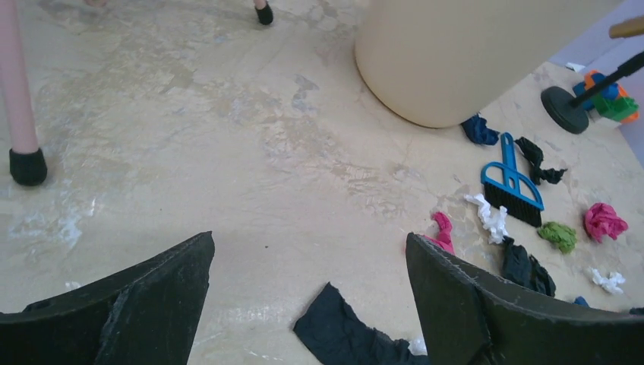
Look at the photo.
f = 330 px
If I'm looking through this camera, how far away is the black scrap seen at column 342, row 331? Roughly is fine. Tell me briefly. 11 inches.
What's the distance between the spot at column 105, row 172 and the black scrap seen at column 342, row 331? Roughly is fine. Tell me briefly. Looks like 9 inches.
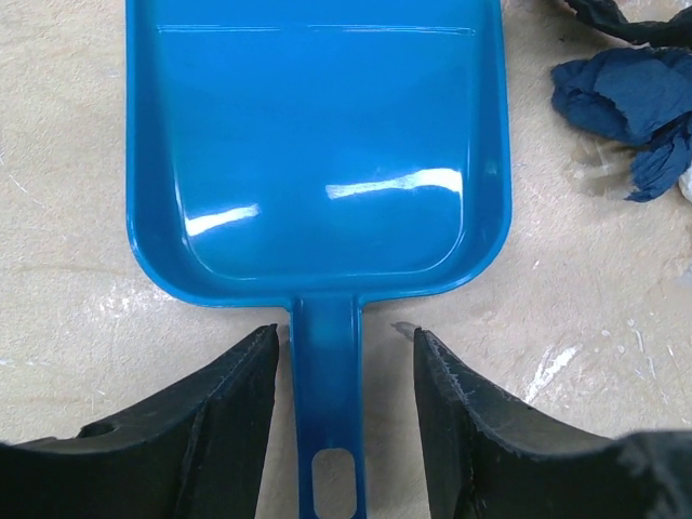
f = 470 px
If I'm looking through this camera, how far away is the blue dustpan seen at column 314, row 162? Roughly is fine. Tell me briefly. 6 inches.
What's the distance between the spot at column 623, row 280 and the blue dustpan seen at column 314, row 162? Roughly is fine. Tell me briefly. Looks like 5 inches.
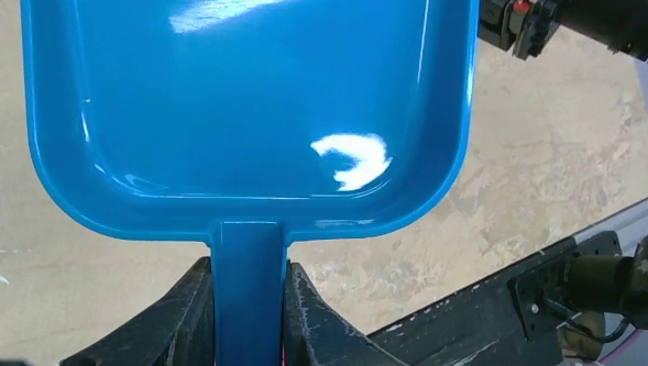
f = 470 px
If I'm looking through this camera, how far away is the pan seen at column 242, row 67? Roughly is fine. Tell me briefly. 5 inches.
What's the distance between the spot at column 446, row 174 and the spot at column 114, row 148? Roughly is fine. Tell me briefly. Looks like 4 inches.
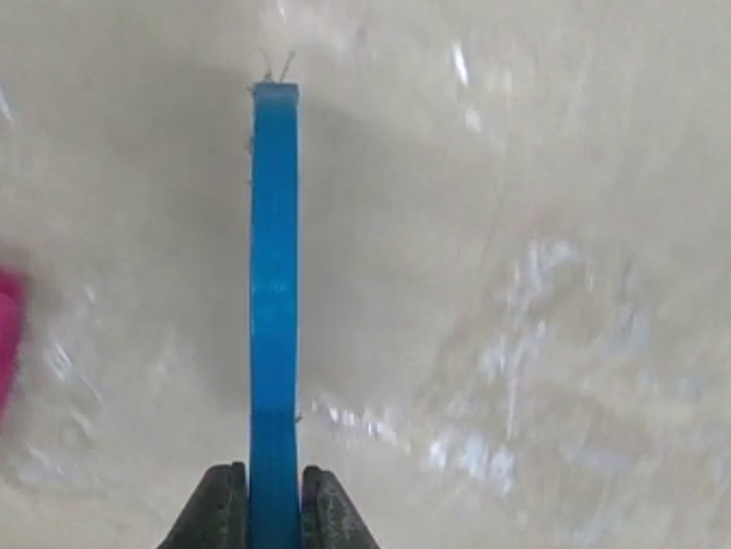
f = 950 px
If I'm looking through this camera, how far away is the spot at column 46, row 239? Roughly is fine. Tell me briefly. 9 inches.
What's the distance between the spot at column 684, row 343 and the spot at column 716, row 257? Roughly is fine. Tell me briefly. Looks like 1 inch.
